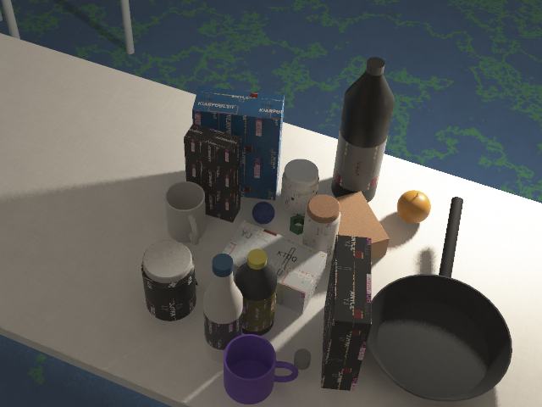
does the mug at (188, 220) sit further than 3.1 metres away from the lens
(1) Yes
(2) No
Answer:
(2)
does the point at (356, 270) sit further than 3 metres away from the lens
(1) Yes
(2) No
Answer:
(2)
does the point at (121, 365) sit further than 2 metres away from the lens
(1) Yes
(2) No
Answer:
(2)
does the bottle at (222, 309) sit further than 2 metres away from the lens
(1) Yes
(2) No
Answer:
(2)
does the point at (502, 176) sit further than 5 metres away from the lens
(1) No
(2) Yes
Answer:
(1)
